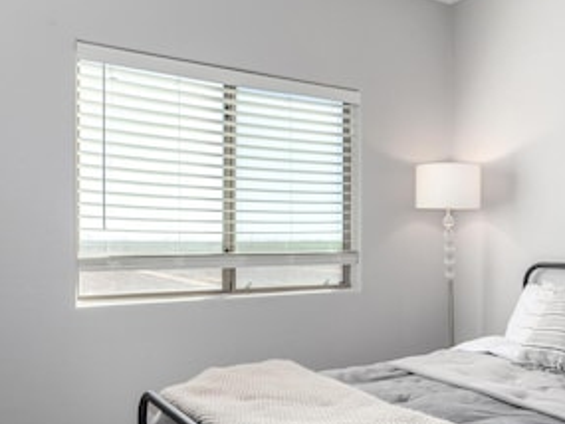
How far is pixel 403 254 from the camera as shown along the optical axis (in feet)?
12.4

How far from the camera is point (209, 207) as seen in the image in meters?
3.29

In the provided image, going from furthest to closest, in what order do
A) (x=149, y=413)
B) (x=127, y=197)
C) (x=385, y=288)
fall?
(x=385, y=288) → (x=127, y=197) → (x=149, y=413)

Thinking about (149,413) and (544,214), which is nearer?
(149,413)

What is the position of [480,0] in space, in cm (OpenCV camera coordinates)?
(126, -133, 379)

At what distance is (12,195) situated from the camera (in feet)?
9.19

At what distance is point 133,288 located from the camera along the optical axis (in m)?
3.13

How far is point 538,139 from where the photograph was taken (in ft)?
11.0

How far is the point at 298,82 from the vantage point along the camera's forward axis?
11.4ft

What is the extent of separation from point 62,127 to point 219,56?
2.76 ft

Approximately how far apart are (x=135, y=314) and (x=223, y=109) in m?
1.13

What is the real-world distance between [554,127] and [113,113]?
2.29 m

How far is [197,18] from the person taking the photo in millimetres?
3210

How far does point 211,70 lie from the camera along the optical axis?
3243 mm

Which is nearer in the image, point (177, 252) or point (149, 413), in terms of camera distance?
point (149, 413)

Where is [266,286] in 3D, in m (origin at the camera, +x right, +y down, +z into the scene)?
(-0.07, 0.42, 3.47)

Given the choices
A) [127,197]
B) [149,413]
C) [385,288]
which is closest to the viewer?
[149,413]

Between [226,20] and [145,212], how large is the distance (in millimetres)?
1067

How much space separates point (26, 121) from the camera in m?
2.84

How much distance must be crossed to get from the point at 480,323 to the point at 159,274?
1972 mm

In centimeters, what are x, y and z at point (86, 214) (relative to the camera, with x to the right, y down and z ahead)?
(-88, 2, 301)

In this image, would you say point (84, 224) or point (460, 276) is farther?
point (460, 276)

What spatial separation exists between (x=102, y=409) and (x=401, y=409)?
1657 mm
